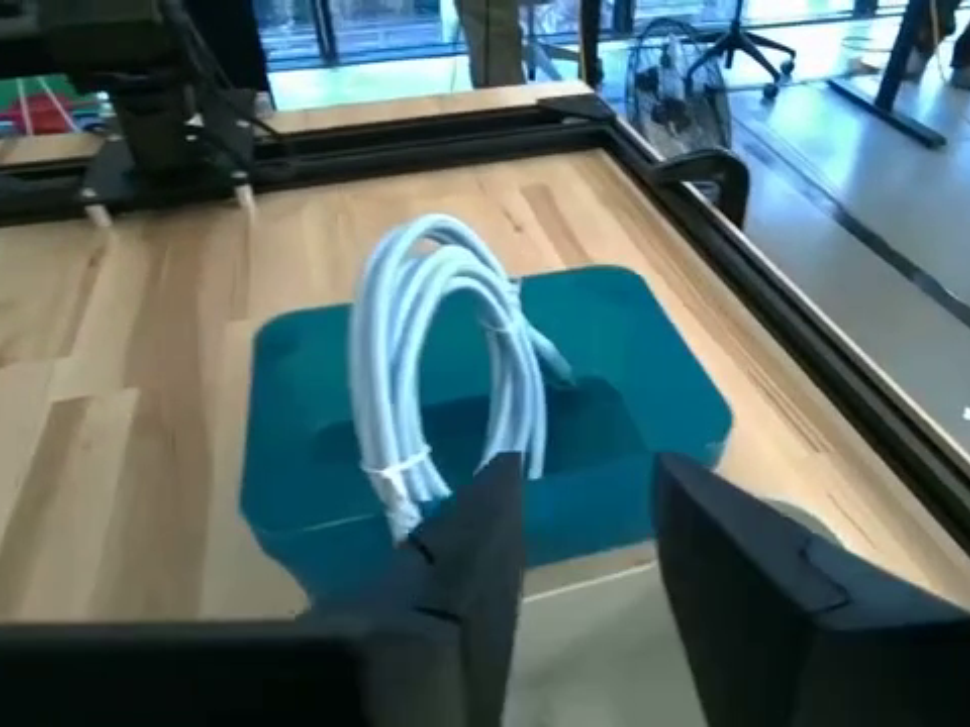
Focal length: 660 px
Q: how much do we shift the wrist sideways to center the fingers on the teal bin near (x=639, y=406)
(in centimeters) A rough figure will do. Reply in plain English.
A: 4 centimetres to the right, approximately.
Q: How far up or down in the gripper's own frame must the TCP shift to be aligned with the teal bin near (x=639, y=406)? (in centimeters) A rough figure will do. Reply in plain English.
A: Move 8 centimetres down.
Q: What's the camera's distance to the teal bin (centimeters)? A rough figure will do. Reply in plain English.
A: It's about 33 centimetres away.
